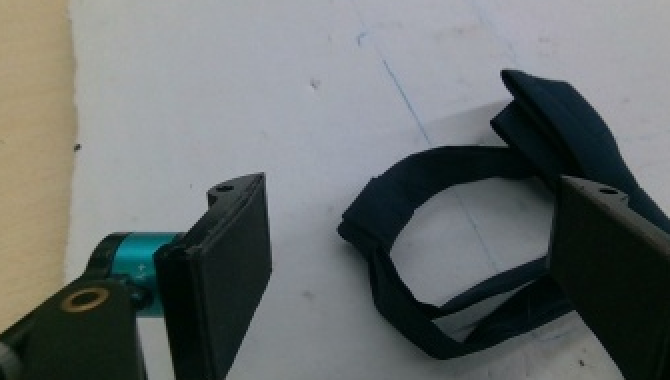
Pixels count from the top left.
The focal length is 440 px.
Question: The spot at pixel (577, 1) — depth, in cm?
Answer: 20.1 cm

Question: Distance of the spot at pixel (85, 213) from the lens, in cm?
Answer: 16.6 cm

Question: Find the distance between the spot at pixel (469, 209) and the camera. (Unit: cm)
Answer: 15.2 cm

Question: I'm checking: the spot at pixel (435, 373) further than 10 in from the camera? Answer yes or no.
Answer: No

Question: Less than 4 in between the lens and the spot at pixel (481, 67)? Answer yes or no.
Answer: No

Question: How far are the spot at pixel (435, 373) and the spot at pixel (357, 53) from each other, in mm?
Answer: 135 mm

